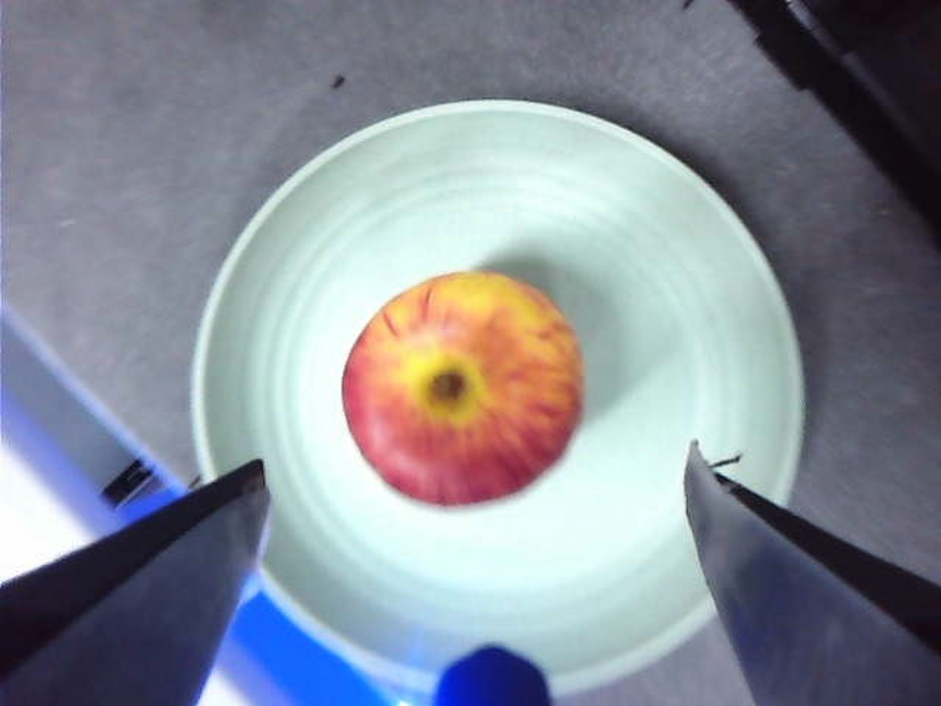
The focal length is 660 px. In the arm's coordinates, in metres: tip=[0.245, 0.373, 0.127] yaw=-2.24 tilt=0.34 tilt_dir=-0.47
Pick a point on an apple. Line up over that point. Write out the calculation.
Apple: pixel (463, 386)
Where the gripper would land: (491, 441)
Gap right in the image ≈ -0.008 m
Gap up in the image ≈ 0.014 m
Image right, in the arm's axes = (cos(yaw), sin(yaw)) = (cos(-2.24), sin(-2.24)) = (-0.620, -0.784)
Image up, in the arm's axes = (-sin(yaw), cos(yaw)) = (0.784, -0.620)
Move = gap right × image right + gap up × image up = -0.008 × (-0.620, -0.784) + 0.014 × (0.784, -0.620) = (0.016, -0.002) m
New position = tip + move = (0.245, 0.373) + (0.016, -0.002) = (0.261, 0.371) m
Length of the move = √(0.016² + (-0.002)²) = 0.016 m
Lined up already (within 0.02 m)? 0.016 < 0.02, so yes
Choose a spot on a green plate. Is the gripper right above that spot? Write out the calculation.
Green plate: pixel (294, 339)
Where the gripper would land: (491, 441)
Gap right in the image ≈ -0.074 m
Gap up in the image ≈ 0.024 m
Image right, in the arm's axes = (cos(yaw), sin(yaw)) = (cos(-2.24), sin(-2.24)) = (-0.620, -0.784)
Image up, in the arm's axes = (-sin(yaw), cos(yaw)) = (0.784, -0.620)
Move = gap right × image right + gap up × image up = -0.074 × (-0.620, -0.784) + 0.024 × (0.784, -0.620) = (0.065, 0.043) m
New position = tip + move = (0.245, 0.373) + (0.065, 0.043) = (0.310, 0.416) m
Length of the move = √(0.065² + 0.043²) = 0.078 m
Lined up (within 0.02 m)? 0.078 ≥ 0.02, so no
